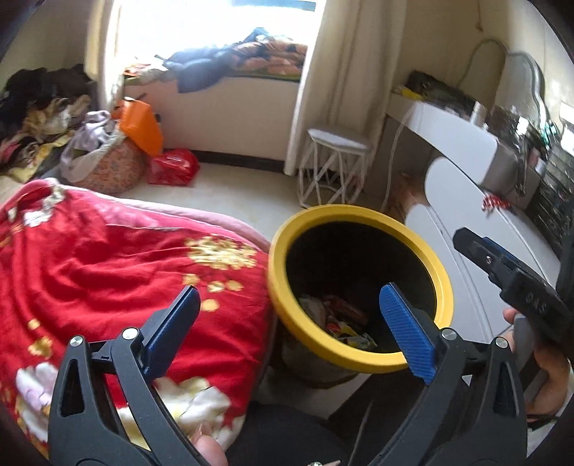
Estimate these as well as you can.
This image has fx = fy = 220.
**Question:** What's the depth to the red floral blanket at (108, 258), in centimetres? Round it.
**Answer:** ~24 centimetres

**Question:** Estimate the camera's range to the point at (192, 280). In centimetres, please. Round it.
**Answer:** ~24 centimetres

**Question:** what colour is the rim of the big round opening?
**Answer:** yellow

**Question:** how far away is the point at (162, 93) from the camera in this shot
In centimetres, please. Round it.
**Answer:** ~116 centimetres

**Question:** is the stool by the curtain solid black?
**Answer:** No, the stool by the curtain is white or pale grey.

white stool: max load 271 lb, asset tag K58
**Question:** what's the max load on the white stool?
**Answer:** The white stool's max load is 271 lb.

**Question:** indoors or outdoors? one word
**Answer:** Indoors

